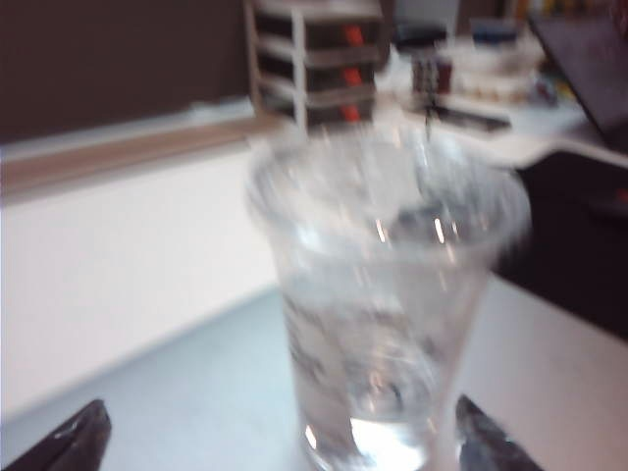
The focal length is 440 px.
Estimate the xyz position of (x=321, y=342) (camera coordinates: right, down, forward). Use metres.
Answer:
(0.000, 0.036, 0.151)

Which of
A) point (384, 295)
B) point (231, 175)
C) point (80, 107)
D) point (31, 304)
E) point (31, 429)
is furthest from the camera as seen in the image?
point (80, 107)

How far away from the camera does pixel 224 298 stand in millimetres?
330

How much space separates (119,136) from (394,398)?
59.3 cm

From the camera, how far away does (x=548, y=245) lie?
0.39 meters

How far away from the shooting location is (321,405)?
0.559ft

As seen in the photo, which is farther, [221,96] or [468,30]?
[468,30]

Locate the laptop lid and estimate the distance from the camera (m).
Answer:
(595, 69), 0.673 m

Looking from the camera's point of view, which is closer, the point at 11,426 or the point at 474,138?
the point at 11,426

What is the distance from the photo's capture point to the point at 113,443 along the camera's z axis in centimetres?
20.6

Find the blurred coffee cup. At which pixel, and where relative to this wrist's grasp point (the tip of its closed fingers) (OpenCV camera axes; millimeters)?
(383, 294), offset (27, -20, 38)

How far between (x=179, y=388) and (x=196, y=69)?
54.4cm

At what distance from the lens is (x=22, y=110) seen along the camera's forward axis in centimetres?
54.2

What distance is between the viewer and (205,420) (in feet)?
0.71

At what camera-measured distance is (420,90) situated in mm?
869

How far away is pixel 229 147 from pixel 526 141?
426mm

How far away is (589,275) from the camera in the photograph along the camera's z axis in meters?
0.35

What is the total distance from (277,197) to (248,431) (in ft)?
0.40

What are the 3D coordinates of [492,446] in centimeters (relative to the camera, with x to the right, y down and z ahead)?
(3.1, 3.8, 8.1)
